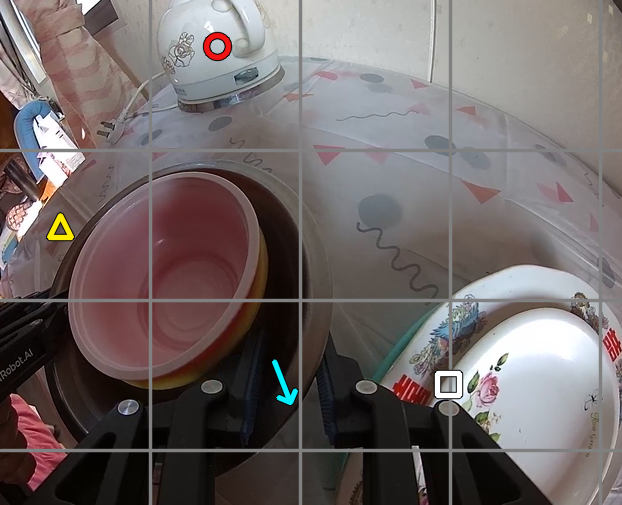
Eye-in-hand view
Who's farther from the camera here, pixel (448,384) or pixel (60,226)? Pixel (60,226).
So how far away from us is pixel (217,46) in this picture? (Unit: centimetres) 22.7 cm.
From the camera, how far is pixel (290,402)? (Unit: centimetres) 8.6 cm.
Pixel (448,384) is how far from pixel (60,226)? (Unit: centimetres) 39.1 cm.
